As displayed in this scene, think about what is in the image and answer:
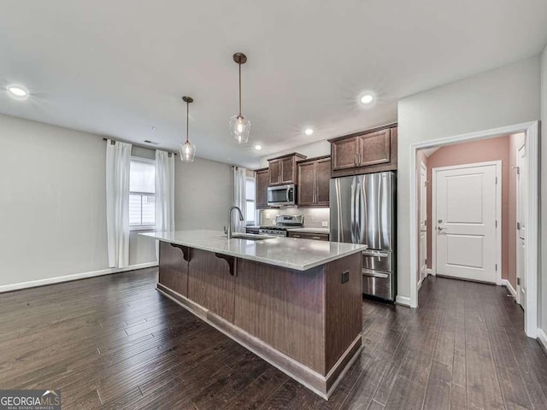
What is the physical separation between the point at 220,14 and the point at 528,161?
3.17 m

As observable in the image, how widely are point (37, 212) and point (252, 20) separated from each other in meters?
4.53

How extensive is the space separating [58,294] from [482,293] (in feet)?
21.0

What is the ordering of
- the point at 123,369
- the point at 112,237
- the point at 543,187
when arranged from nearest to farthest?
the point at 123,369
the point at 543,187
the point at 112,237

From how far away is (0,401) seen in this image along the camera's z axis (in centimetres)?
147

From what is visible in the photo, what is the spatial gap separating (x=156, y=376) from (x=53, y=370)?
851mm

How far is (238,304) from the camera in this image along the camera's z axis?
216 cm

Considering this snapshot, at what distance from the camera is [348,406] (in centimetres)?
142

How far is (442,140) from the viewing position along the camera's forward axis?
267 centimetres

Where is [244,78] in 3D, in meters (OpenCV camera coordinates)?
(-0.34, -1.45, 2.52)

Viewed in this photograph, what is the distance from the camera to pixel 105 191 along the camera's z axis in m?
4.39

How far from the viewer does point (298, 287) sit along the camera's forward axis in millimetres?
1695

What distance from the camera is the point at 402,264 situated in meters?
2.96

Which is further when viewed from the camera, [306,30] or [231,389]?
[306,30]

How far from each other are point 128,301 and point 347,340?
2.90 m

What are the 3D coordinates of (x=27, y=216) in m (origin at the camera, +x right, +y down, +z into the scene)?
(-4.01, 0.19, 3.61)

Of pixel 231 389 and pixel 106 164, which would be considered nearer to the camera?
pixel 231 389

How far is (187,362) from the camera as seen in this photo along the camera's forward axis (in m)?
1.84

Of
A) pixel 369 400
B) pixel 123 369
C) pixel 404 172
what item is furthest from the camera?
pixel 404 172

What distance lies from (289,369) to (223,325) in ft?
2.89

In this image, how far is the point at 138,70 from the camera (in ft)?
7.75

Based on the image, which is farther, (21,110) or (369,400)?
(21,110)

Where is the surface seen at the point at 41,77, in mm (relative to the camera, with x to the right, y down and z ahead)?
(-2600, -1431, 2480)
